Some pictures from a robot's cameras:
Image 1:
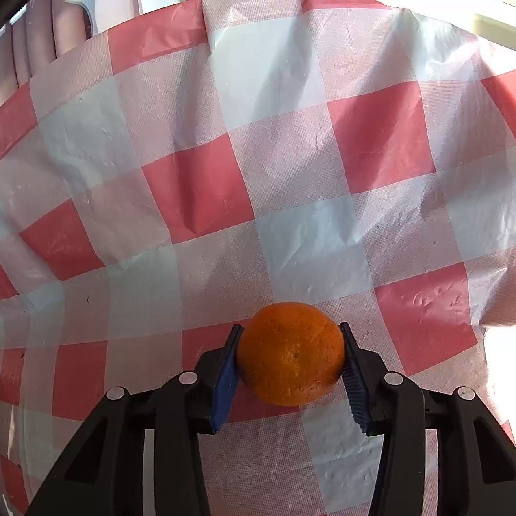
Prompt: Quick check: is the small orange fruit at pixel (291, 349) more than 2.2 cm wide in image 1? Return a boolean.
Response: True

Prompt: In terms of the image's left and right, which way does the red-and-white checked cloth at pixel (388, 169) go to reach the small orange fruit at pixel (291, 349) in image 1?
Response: Left.

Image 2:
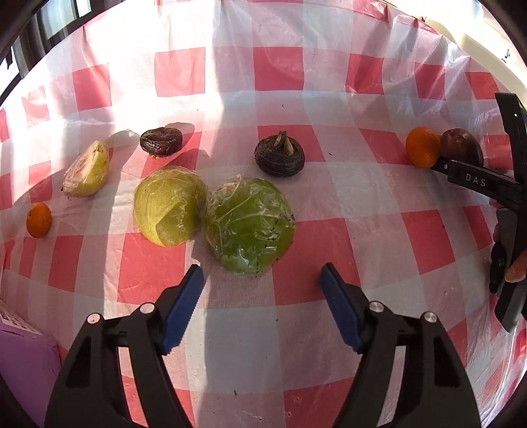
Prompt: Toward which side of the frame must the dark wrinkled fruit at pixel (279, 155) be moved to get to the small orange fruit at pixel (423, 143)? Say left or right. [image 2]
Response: Right.

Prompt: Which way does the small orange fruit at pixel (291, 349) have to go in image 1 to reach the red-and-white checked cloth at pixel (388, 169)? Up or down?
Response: Up.

